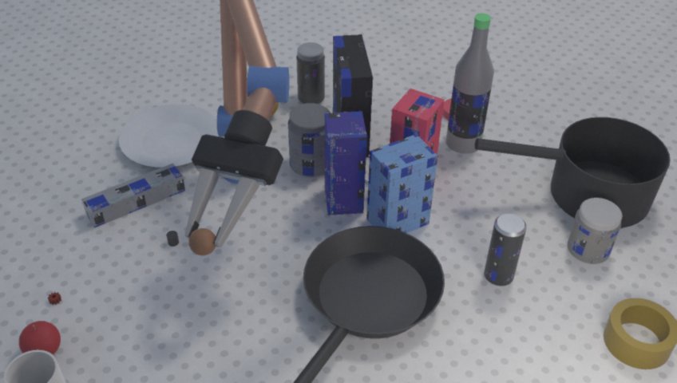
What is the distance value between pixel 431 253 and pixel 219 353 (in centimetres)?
39.9

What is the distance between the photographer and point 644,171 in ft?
4.989

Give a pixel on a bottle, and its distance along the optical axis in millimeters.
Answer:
(471, 91), 1497 millimeters

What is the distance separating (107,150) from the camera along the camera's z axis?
5.257 ft

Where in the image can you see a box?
(133, 195)

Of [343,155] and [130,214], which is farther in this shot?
[130,214]

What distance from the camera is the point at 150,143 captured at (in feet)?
5.297

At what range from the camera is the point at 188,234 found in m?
1.185

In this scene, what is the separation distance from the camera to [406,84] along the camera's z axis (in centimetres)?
178.6

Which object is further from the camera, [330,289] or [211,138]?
[330,289]

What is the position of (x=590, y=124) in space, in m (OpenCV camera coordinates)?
(0.500, -0.132, 1.520)

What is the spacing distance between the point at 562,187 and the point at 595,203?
0.117 meters

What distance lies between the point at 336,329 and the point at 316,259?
163 millimetres

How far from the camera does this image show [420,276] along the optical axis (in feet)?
4.432

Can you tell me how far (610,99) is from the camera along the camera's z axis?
5.746 ft

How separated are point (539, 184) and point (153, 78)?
0.911 meters

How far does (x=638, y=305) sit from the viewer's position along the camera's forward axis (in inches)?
49.30

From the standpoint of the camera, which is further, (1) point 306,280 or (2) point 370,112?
(2) point 370,112

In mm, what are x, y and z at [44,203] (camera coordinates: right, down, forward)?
(-571, 22, 1484)
